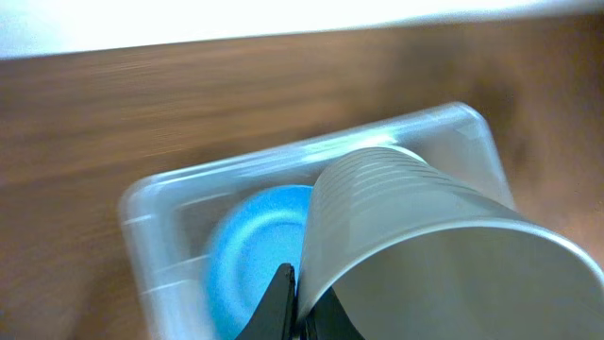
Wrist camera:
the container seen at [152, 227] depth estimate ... 37cm
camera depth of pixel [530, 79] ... 63cm
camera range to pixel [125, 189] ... 37cm
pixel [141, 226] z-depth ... 36cm
